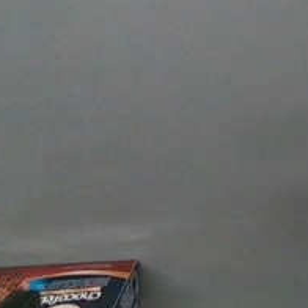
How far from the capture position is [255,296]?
1.726ft

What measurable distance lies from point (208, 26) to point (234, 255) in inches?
7.63

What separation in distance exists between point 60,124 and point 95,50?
6.8cm

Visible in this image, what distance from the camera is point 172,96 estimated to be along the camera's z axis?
48.0 cm

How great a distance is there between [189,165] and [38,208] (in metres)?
0.132

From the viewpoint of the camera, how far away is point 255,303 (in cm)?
52.8

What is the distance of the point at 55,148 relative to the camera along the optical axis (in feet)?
1.684

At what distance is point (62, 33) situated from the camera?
18.75 inches

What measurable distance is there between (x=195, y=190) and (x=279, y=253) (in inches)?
3.48

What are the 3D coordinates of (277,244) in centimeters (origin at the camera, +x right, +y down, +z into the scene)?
(10.3, 7.5, 50.9)

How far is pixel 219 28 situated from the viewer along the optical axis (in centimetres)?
45.5

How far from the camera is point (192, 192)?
0.506m

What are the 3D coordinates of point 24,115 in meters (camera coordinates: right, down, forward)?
(-0.101, -0.032, 0.507)

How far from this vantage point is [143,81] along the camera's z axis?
0.479 m

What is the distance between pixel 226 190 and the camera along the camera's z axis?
0.500 m

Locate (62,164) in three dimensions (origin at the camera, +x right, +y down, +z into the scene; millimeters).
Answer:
(-72, 7, 518)
